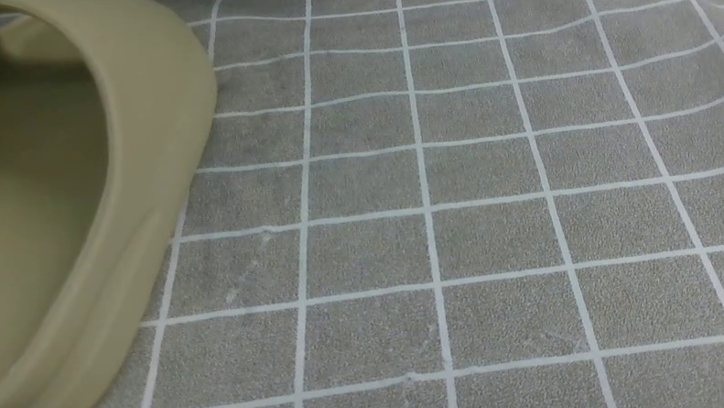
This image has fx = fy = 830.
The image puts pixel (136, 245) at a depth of 0.30 m.
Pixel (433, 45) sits 0.41 m from the camera.
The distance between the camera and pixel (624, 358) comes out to 0.26 m.
